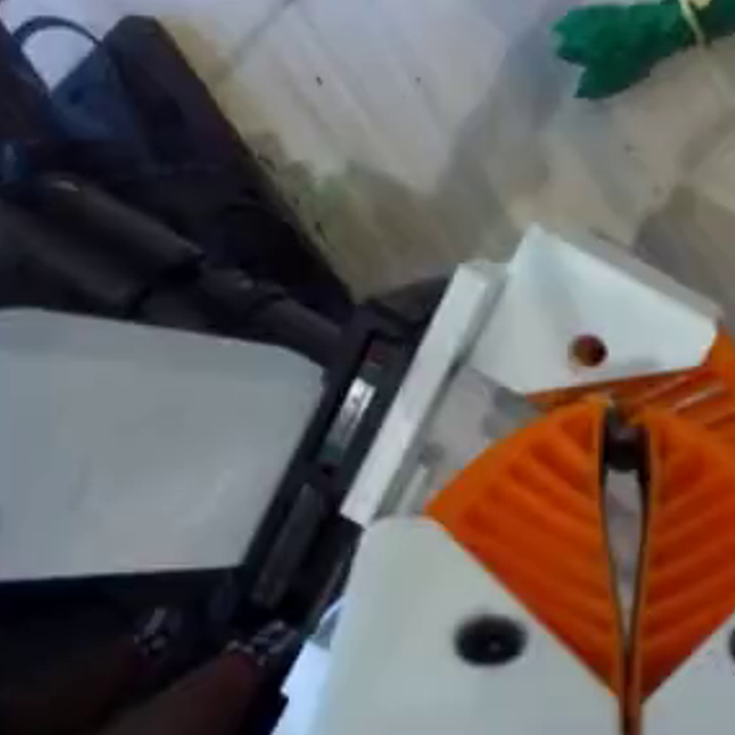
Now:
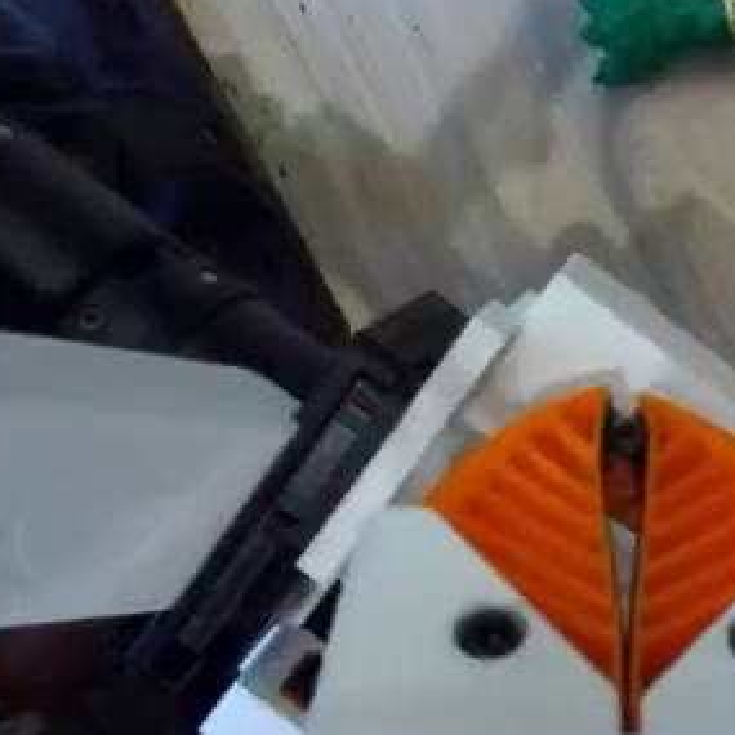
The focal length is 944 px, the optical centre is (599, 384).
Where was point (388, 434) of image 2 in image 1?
[400, 384]
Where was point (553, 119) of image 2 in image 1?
[549, 140]
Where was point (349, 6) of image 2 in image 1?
[358, 72]
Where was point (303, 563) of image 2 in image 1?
[345, 509]
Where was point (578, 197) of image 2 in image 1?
[582, 206]
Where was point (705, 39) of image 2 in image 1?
[668, 39]
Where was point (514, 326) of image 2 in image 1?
[502, 276]
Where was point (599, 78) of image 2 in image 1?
[582, 93]
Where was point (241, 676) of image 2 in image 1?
[311, 636]
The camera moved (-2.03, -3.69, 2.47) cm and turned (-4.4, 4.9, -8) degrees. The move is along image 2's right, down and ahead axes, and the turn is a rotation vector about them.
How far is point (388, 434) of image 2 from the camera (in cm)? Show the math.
Match in image 1: (400, 384)
Lens distortion: small
Corrected for the turn = (400, 384) rotated by (4.4, -4.9, 8) degrees = (320, 277)
Parallax in y = 277 - 434 = -157 px
Pixels from centre = 277 - 384 = -107 px
Depth = (focal length · move down - pixels from centre · move ahead) / parallax = (944 · (-3.69) - (-107) · 2.47) / (-157) = (-3483.36 - (-264.29)) / (-157) = -3219.07 / (-157) = 20.5 cm
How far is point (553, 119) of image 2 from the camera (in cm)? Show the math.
Match in image 1: (549, 140)
Lens distortion: small
Corrected for the turn = (549, 140) rotated by (4.4, -4.9, 8) degrees = (506, 49)
Parallax in y = 49 - 119 = -70 px
Pixels from centre = 49 - 384 = -335 px
Depth = (focal length · move down - pixels from centre · move ahead) / parallax = (944 · (-3.69) - (-335) · 2.47) / (-70) = (-3483.36 - (-827.45)) / (-70) = -2655.91 / (-70) = 37.9 cm
